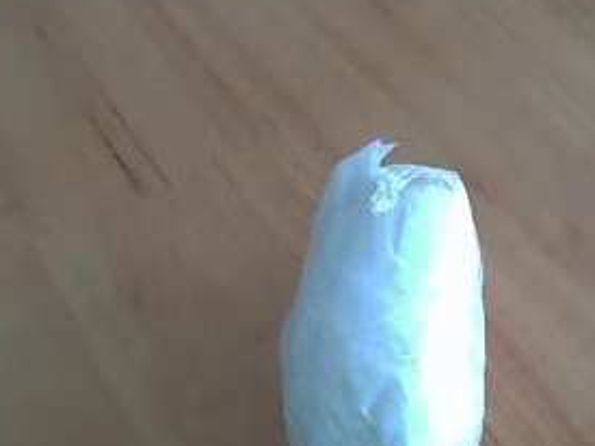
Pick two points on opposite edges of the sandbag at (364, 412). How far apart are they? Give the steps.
True span ~ 4.1 cm
Edge pixels: (284, 412), (483, 412)
Apparent span = 483 - 284 = 199 px
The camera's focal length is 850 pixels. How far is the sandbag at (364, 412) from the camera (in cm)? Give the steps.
Depth = focal length * true span / apparent span = 850 * 4.1 / 199 = 17.5 cm
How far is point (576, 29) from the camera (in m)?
0.278
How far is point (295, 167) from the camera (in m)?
0.259
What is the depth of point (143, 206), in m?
0.255
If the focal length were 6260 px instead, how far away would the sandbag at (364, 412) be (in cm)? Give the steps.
Depth = focal length * true span / apparent span = 6260 * 4.1 / 199 = 129.0 cm
